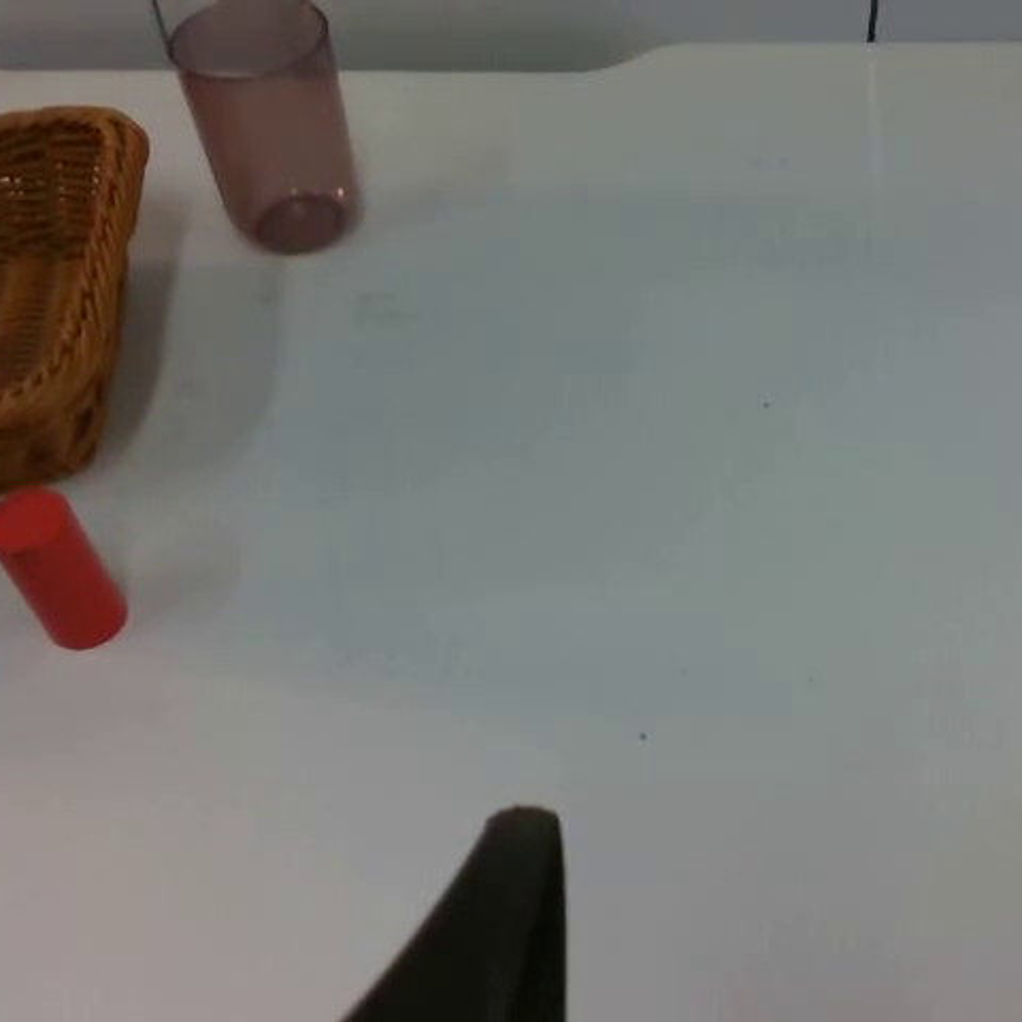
Estimate how far from the lens the red cylinder is. Use millimeters.

Looks like 430mm.

What's your best estimate of how long the red cylinder is? Use millimeters.

Somewhere around 62mm.

